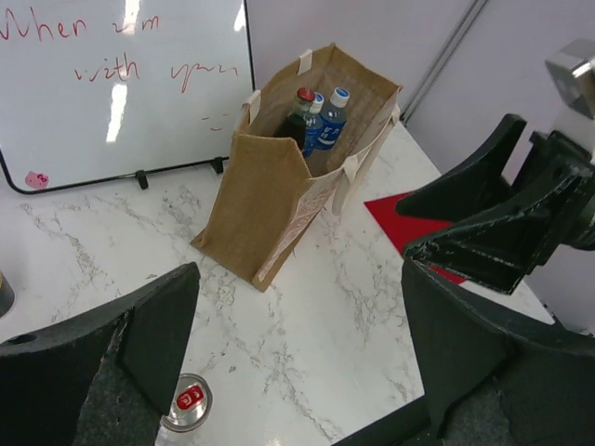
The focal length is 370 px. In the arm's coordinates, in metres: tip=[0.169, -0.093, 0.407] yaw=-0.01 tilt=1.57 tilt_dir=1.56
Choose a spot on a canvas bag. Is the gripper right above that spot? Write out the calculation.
Canvas bag: at (270, 200)
Spot straight below the gripper: (211, 414)
Offset right in the picture ≈ 0.031 m
Offset up in the picture ≈ 0.254 m
Picture right, in the arm's axes = (cos(yaw), sin(yaw)) = (cos(-0.01), sin(-0.01)) = (1.000, -0.010)
Picture up, in the arm's axes = (-sin(yaw), cos(yaw)) = (0.010, 1.000)
Move = offset right × picture right + offset up × picture up = 0.031 × (1.000, -0.010) + 0.254 × (0.010, 1.000) = (0.034, 0.254) m
Goal = tip + move = (0.169, -0.093) + (0.034, 0.254) = (0.203, 0.161) m
Distance to move = √(0.034² + 0.254²) = 0.256 m
Lined up (within 0.02 m)? 0.256 ≥ 0.02, so no
